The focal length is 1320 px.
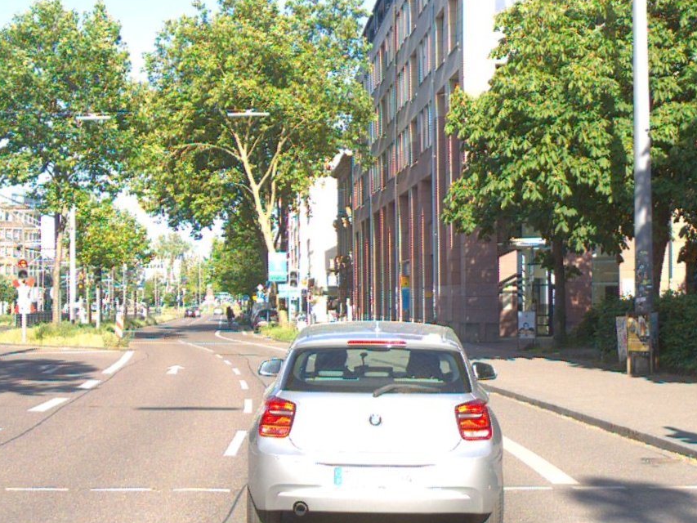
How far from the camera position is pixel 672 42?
30.3 m

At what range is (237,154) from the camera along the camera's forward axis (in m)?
79.0

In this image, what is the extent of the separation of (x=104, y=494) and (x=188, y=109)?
62437 millimetres

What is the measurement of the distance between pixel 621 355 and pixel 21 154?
3263cm

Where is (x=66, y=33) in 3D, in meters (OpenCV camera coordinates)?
(-11.63, -8.99, 54.96)

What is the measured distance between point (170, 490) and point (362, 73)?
67.4m

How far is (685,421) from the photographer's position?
1715 centimetres

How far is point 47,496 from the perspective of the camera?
36.8ft

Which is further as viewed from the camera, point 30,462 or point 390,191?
point 390,191

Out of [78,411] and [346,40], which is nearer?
[78,411]

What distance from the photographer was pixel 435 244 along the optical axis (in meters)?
60.1

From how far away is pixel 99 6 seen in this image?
56.5 metres

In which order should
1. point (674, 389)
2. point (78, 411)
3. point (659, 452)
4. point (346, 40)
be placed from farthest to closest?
point (346, 40) > point (674, 389) > point (78, 411) > point (659, 452)

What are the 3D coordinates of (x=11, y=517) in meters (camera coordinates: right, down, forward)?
(-2.56, 1.85, 10.07)

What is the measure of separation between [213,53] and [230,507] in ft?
207

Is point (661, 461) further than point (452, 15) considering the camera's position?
No

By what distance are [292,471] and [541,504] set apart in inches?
128

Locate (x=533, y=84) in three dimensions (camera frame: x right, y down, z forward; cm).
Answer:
(412, -373, 2924)

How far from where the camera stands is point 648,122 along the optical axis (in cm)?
2763

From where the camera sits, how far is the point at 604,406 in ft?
66.5

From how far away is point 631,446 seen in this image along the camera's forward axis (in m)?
15.4

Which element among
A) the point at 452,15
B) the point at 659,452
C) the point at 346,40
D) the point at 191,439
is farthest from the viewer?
the point at 346,40

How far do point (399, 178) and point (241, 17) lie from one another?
41.2 ft
